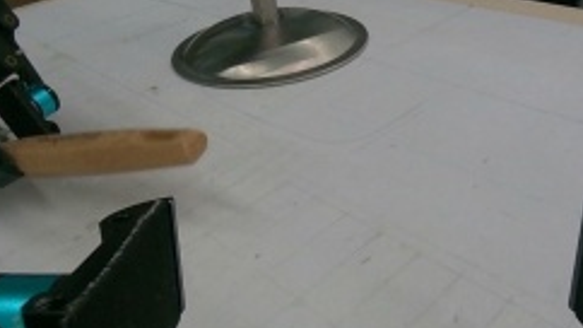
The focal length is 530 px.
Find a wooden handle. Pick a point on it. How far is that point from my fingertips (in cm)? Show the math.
Where the fingertips would meet: pixel (364, 237), depth ≈ 11.2 cm
Wooden handle: pixel (133, 150), depth ≈ 22.3 cm
Ahead = object depth − fingertip depth = 22.3 − 11.2 = 11.1 cm
Right of the fingertips ≈ -8.9 cm
Down from the fingertips ≈ -3.0 cm
Total distance = √(ahead² + right² + down²) = √(11.1² + (-8.9)² + (-3.0)²) = 14.5 cm
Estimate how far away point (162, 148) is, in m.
0.219
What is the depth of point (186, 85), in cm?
35.6
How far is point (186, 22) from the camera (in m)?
0.465
